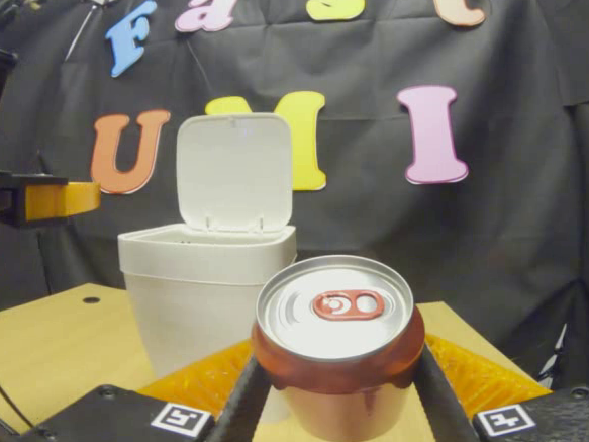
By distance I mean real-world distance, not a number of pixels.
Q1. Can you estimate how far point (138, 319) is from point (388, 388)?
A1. 33.6 cm

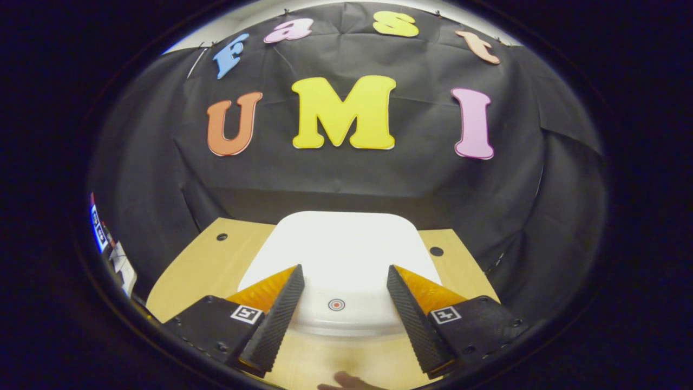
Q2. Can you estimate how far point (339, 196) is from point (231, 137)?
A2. 53.1 cm

